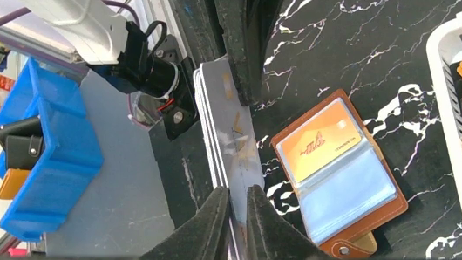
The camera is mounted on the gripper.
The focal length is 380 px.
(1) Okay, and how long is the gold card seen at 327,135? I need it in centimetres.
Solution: 8.8
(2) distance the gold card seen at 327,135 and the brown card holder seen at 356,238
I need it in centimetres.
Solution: 11.3
